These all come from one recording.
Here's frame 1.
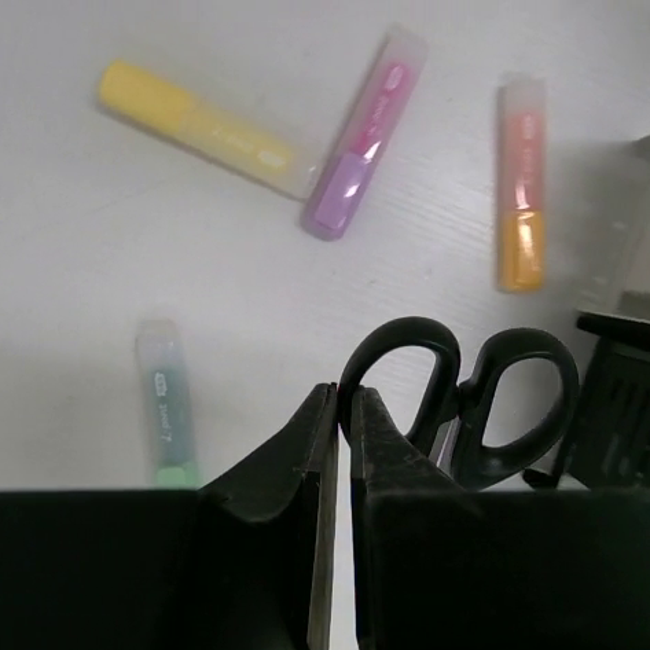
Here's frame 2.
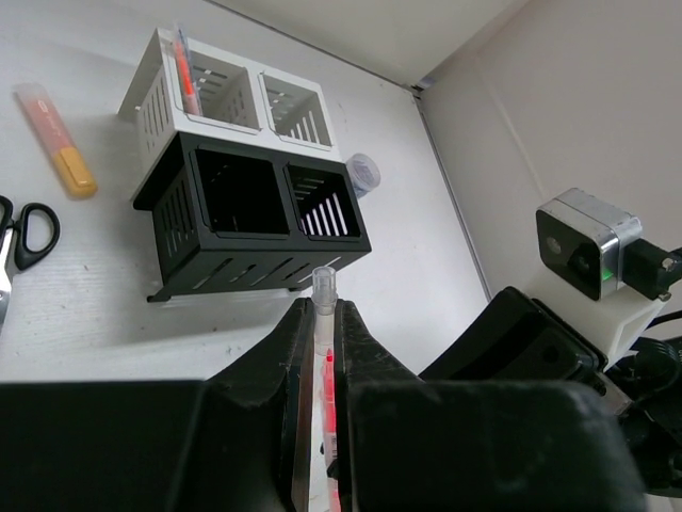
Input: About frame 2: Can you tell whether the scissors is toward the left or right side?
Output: left
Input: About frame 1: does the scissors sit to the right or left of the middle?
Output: right
